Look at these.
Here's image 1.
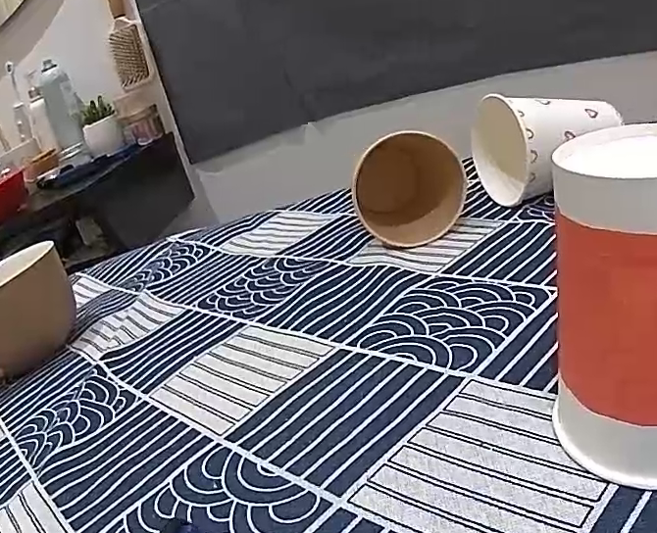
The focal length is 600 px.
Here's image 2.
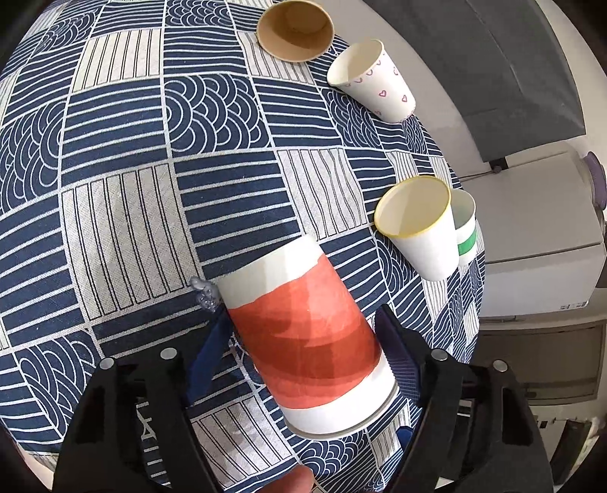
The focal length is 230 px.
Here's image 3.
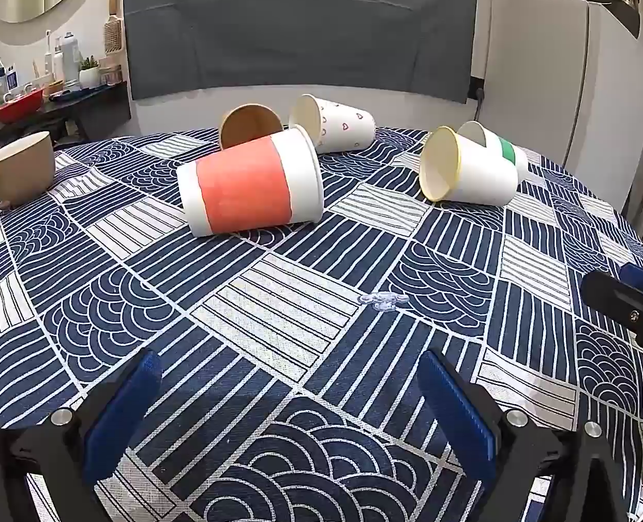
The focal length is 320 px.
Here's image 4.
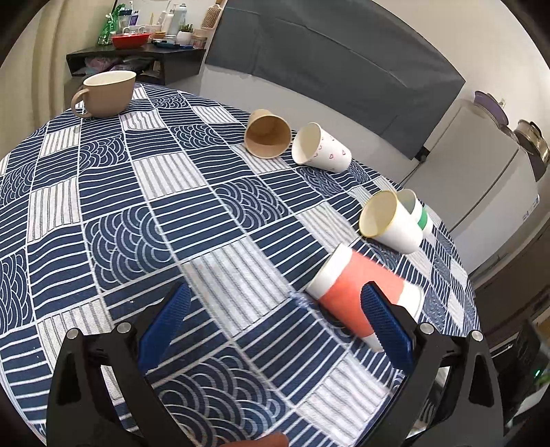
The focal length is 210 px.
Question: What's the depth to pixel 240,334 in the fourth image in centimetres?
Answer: 14.5 cm

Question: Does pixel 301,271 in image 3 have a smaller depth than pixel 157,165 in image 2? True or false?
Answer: false

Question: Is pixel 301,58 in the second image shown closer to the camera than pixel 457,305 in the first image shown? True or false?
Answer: true

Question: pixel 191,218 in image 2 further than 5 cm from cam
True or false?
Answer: true

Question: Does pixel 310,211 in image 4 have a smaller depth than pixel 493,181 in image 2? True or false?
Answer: true

